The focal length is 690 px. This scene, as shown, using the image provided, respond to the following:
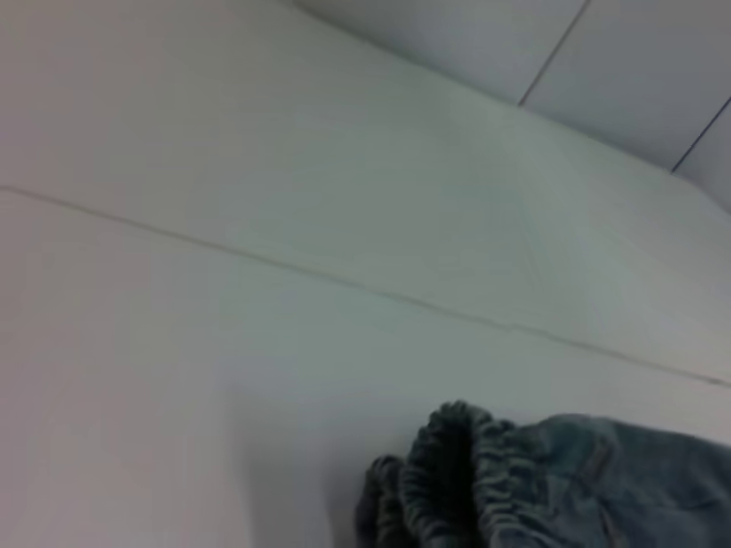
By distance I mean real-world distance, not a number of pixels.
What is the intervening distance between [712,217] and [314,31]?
65.3 cm

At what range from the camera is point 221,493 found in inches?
10.01

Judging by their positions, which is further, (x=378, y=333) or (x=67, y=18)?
(x=67, y=18)

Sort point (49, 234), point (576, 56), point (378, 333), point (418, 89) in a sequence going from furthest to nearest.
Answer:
point (576, 56) → point (418, 89) → point (378, 333) → point (49, 234)

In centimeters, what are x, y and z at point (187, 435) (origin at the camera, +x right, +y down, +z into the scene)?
(-6.5, 6.1, 26.8)

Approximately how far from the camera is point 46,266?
30.4 centimetres

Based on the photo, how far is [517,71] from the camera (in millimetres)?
974

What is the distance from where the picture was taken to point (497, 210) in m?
0.633

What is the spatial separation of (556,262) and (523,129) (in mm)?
383

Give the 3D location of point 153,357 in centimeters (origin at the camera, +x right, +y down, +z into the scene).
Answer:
(-8.5, 3.3, 29.1)

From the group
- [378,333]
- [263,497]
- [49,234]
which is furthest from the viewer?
[378,333]

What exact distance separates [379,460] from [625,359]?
30.7 cm

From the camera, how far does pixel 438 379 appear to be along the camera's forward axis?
1.233 ft

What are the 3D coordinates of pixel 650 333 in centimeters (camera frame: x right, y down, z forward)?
(23.7, 4.6, 56.9)

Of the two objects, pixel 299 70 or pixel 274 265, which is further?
pixel 299 70

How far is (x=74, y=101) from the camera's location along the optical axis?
16.84 inches

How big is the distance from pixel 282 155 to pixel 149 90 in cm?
10.1

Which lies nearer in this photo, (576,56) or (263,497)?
(263,497)

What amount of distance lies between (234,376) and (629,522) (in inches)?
7.63

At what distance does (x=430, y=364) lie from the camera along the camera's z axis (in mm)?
383

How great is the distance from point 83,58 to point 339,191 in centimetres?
19.6

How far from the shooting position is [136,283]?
0.322m

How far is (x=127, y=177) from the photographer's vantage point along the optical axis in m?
0.389
